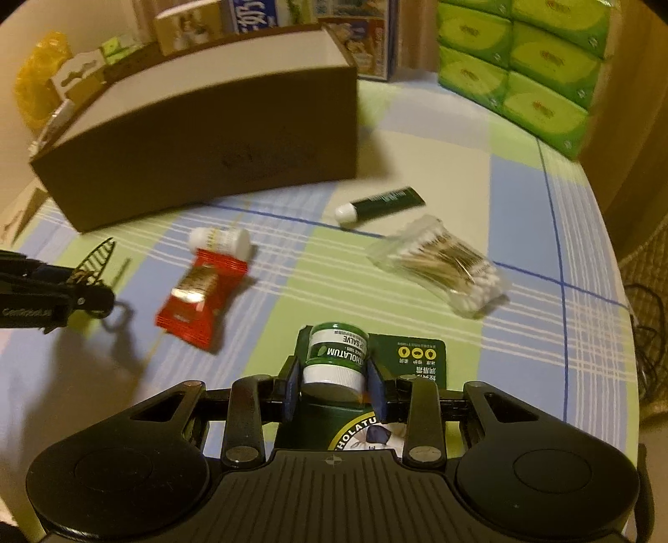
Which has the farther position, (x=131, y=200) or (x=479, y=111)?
(x=479, y=111)

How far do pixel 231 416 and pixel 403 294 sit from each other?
168 millimetres

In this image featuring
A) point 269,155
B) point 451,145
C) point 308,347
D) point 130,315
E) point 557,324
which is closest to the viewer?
point 308,347

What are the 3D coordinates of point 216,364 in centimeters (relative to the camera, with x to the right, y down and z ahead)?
(-7.9, 5.1, 19.5)

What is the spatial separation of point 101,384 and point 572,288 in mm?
395

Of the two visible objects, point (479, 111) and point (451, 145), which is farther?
point (479, 111)

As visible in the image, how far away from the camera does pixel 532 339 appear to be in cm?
19.2

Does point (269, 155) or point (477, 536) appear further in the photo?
point (269, 155)

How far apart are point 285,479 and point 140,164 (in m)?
0.29

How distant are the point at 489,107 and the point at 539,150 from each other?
0.11 metres

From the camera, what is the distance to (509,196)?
0.896 ft

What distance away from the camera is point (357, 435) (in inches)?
4.91

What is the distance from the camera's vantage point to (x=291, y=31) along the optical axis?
0.32m

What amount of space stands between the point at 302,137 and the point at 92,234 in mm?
264

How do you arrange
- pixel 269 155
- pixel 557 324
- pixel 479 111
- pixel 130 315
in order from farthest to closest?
1. pixel 479 111
2. pixel 269 155
3. pixel 130 315
4. pixel 557 324

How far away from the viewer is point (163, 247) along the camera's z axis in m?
0.26

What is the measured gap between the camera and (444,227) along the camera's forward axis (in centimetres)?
23.7

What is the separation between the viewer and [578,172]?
11.83 inches

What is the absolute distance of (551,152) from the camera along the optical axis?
322 millimetres

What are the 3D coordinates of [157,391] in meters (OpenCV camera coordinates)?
(-0.124, 0.072, 0.184)

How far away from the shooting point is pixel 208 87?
0.613 ft

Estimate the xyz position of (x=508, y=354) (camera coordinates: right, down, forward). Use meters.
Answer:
(0.120, 0.046, 0.189)

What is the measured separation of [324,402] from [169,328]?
131mm
